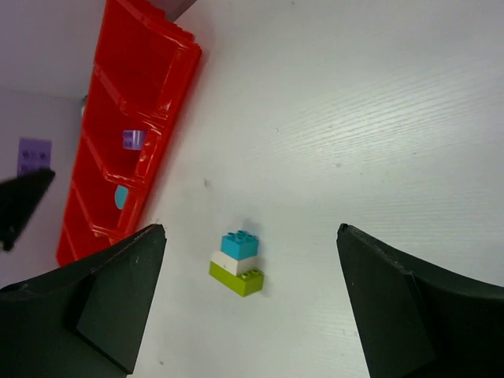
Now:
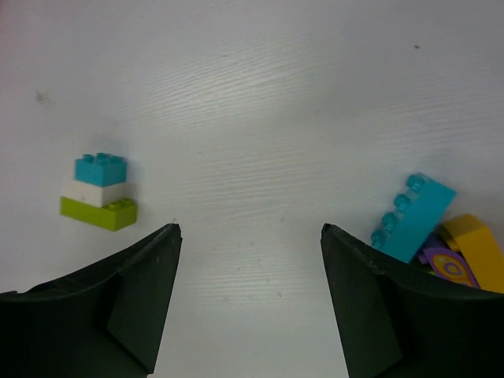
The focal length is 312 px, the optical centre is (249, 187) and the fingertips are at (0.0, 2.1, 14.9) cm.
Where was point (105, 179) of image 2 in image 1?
[240, 254]
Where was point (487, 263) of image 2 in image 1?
out of view
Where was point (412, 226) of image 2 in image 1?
out of view
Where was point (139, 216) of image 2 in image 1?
[264, 284]
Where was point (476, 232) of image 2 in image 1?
out of view
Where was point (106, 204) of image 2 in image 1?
[240, 274]
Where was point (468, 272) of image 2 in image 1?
out of view
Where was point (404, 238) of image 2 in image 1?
out of view
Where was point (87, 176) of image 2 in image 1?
[228, 250]
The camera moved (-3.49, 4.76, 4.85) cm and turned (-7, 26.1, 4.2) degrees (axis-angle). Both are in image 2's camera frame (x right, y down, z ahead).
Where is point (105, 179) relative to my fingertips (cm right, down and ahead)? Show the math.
In image 1: (240, 254)
Lens distortion: small
Corrected for the turn = (240, 254) rotated by (7, -26.1, -4.2) degrees = (91, 226)
Shift in y = 226 - 179 = 47 px
Pixels from centre = 226 - 187 = 39 px
Depth = (focal length * move down - pixels from centre * move ahead) / shift = (312 * 4.76 - 39 * 4.85) / 47 = (1485.12 - 189.15) / 47 = 1295.97 / 47 = 27.6 cm
Right of the camera = (x - centre x) * depth / focal length = (105 - 249) * 27.6 / 312 = -12.7 cm
Down from the camera = (y - centre y) * depth / focal length = (179 - 187) * 27.6 / 312 = -0.7 cm
Offset = (right, down, depth) - fingertips = (-12.7, -0.7, 27.6) - (0.0, 2.1, 14.9) = (-12.7, -2.8, 12.7) cm
Would the fingertips close on that exact spot? no
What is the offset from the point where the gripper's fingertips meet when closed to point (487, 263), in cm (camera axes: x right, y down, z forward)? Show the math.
In image 1: out of view, so can't triangulate
Depth ≈ 18.7 cm
Right of the camera ≈ 14.6 cm
Down from the camera ≈ 4.6 cm
Offset = (right, down, depth) - fingertips = (14.6, 4.6, 18.7) - (0.0, 2.1, 14.9) = (14.6, 2.5, 3.8) cm
Would the fingertips close on that exact spot? no
